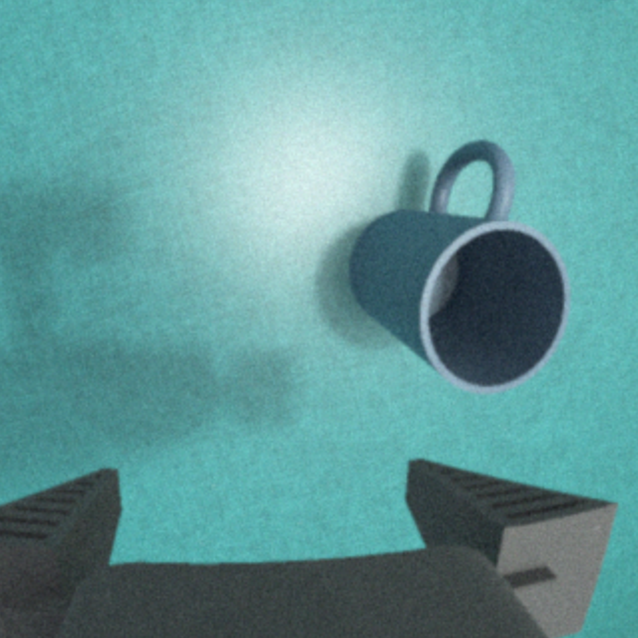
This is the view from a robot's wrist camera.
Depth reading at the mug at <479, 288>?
~11.5 inches
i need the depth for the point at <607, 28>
~12.1 inches
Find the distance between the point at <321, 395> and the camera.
~12.8 inches
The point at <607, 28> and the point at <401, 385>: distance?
~10.9 inches
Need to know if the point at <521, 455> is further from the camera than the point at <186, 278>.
yes
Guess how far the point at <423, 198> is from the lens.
~12.2 inches
